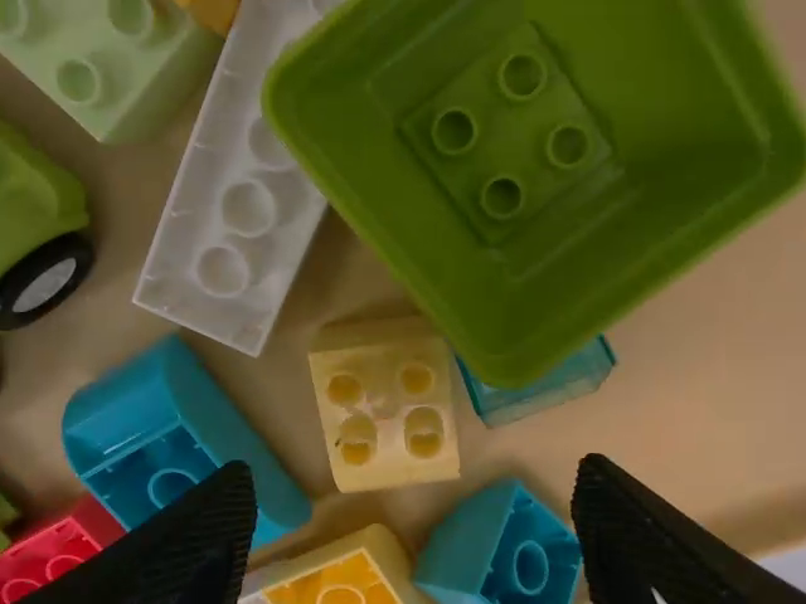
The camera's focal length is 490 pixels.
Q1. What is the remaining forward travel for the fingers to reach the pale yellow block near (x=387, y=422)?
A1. 25 millimetres

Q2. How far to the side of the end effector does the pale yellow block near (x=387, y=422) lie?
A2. left: 7 millimetres

